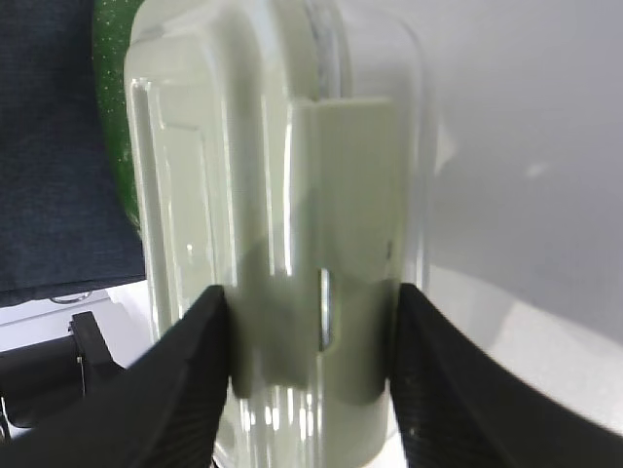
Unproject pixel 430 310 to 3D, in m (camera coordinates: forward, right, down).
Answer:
(0.102, 0.025, 0.020)

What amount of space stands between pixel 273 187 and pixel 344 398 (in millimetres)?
49

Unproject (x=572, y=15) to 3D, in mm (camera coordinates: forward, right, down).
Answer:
(104, 56, -44)

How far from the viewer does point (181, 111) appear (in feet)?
0.40

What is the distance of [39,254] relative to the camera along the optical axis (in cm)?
31.5

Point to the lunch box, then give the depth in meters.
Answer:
(283, 195), 0.093 meters

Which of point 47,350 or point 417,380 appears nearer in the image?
point 417,380

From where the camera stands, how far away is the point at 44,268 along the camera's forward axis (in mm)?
319

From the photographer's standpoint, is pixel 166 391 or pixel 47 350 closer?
pixel 166 391

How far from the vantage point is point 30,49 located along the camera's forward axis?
0.28 meters

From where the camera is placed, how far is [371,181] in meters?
0.10

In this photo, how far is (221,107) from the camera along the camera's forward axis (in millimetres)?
97

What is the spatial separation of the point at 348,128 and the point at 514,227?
6.1cm

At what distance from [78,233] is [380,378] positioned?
27.4 cm

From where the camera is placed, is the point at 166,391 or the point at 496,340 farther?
the point at 496,340

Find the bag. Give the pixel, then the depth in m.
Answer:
[49, 146], 0.300 m

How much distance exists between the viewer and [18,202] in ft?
0.99

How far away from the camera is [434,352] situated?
8.6cm

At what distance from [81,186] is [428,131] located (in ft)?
0.83
